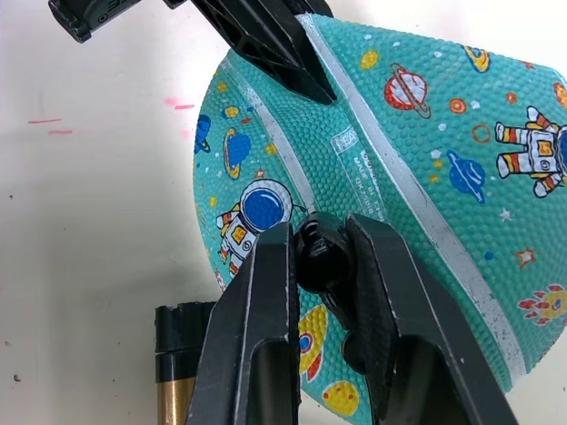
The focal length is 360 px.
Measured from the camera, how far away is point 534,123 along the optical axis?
0.098 m

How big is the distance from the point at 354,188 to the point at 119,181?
180mm

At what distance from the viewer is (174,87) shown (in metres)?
0.260

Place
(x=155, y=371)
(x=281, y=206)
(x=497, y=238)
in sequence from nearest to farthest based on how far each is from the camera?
(x=497, y=238) < (x=281, y=206) < (x=155, y=371)

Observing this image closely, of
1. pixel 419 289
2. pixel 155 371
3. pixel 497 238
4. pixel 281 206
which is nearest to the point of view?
pixel 419 289

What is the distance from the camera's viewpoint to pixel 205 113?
0.158 m

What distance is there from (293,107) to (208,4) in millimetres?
47

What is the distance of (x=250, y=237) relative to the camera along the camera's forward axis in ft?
0.423

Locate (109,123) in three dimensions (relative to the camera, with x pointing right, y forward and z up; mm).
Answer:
(-124, 248, 63)

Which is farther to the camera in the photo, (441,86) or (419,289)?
(441,86)

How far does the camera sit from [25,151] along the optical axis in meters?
0.238

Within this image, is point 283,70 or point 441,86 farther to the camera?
point 283,70

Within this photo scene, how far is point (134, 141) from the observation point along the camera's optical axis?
0.246m

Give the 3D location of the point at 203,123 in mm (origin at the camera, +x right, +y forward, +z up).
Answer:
(-36, 157, 40)

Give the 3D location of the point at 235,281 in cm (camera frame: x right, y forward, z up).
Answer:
(-1.0, 7.3, -1.4)

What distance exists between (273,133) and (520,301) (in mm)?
95

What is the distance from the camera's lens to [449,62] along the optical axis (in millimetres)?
104

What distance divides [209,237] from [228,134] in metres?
0.043

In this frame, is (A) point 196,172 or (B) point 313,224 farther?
(A) point 196,172

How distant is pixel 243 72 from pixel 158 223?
4.88 inches

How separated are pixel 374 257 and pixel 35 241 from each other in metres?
0.228

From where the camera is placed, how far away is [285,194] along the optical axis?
0.127m

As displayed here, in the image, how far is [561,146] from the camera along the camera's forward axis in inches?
3.84
